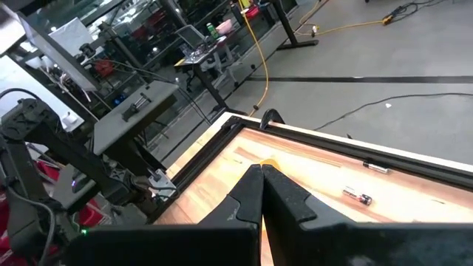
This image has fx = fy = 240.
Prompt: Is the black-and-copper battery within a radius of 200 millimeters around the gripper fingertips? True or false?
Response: false

